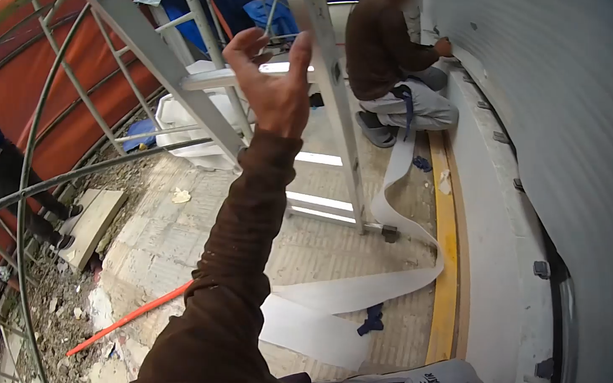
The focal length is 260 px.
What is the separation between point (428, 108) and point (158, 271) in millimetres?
1448

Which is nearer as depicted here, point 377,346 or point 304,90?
point 304,90

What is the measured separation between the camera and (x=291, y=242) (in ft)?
3.40

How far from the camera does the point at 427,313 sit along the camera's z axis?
0.76 meters

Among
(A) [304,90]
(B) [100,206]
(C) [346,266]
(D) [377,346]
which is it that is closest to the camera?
(A) [304,90]

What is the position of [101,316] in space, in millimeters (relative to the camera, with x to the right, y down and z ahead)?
(-1047, 634, 898)

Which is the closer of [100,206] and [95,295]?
[95,295]

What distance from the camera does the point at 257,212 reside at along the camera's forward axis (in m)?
0.30

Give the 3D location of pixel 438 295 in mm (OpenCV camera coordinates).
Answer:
(483, 361, 787)

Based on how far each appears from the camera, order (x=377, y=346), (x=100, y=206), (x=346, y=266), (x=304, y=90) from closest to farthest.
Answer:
(x=304, y=90) → (x=377, y=346) → (x=346, y=266) → (x=100, y=206)

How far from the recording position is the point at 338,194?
3.802 feet

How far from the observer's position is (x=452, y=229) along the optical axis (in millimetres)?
958

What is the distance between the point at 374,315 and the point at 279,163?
70.4cm

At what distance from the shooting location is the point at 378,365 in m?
0.67

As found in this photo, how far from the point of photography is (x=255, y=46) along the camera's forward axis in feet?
0.92

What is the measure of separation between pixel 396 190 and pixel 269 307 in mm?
754

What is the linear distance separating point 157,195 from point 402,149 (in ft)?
4.75

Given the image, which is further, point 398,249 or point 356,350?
point 398,249

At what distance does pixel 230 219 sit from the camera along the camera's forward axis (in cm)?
30.6

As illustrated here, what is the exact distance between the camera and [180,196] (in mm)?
1342

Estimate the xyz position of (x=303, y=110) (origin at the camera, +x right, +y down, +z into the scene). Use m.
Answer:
(-0.002, -0.086, 0.266)

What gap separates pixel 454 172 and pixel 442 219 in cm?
30.6

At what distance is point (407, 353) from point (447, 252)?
422 mm
